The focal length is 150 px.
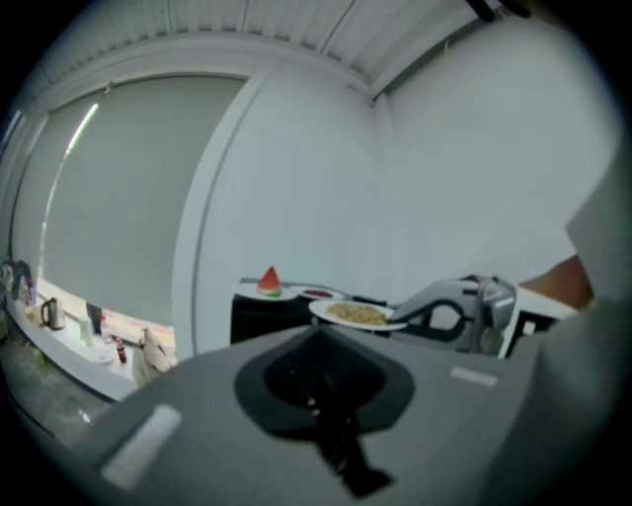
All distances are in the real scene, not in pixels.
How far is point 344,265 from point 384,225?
37.5cm

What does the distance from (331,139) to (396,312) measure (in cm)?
96.4

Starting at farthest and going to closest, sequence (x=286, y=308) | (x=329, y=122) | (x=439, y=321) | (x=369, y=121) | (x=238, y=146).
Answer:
(x=369, y=121), (x=329, y=122), (x=238, y=146), (x=439, y=321), (x=286, y=308)

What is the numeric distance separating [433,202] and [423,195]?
7.5 cm

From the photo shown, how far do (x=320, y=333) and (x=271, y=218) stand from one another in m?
0.611

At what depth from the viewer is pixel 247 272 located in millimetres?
592

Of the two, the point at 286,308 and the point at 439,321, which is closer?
the point at 286,308

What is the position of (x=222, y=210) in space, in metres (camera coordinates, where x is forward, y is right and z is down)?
(0.562, -0.405, -0.184)

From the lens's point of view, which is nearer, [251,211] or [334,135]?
[251,211]

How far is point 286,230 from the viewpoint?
65.9 cm

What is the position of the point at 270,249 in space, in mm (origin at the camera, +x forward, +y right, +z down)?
(630, -205, -15)

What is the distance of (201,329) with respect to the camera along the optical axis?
50.6 centimetres

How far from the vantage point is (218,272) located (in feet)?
1.804

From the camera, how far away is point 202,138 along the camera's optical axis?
1.754 ft

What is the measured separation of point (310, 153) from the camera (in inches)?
28.17

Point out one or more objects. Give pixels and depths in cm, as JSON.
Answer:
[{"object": "held plate", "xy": [357, 315], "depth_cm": 18.8}, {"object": "watermelon", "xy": [269, 282], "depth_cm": 31.5}]

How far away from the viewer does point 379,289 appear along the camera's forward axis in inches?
32.23

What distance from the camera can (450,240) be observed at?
51.7cm
